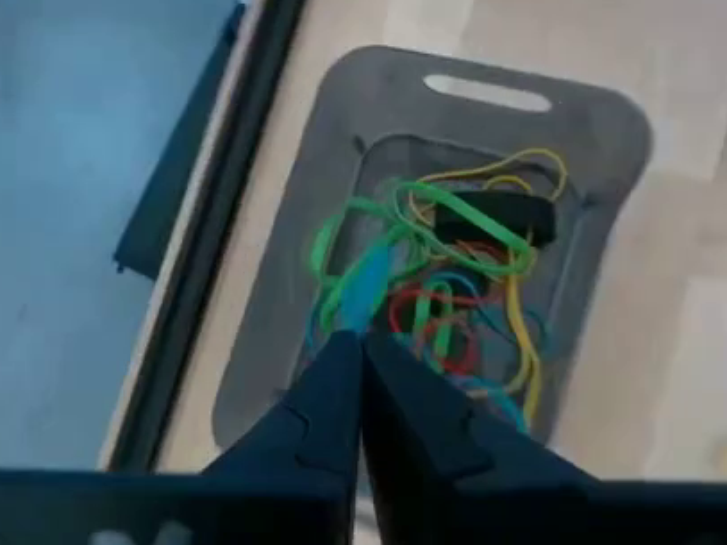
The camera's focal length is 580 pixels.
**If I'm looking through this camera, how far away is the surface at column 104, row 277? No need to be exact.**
117 cm

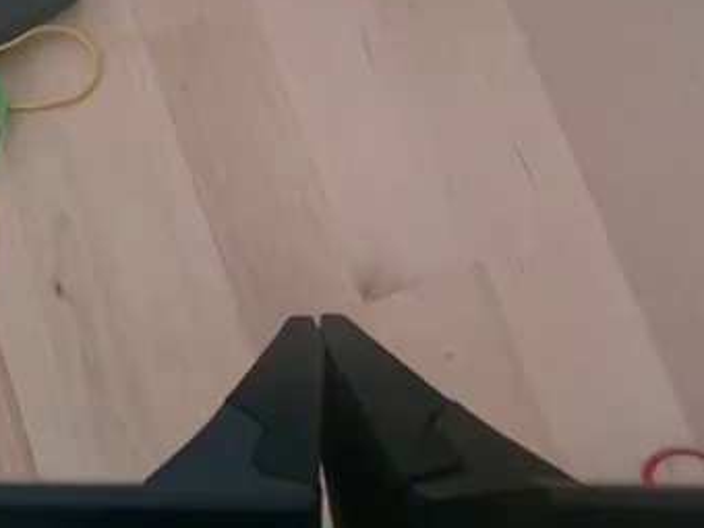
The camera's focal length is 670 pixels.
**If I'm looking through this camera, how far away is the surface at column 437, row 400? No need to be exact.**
8 cm

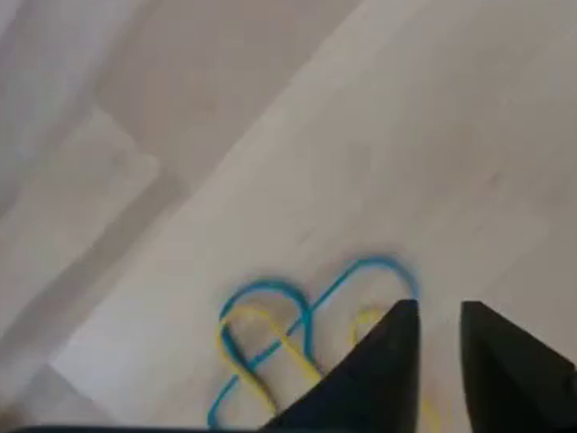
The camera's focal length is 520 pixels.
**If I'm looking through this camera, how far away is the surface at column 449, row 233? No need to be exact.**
16 cm

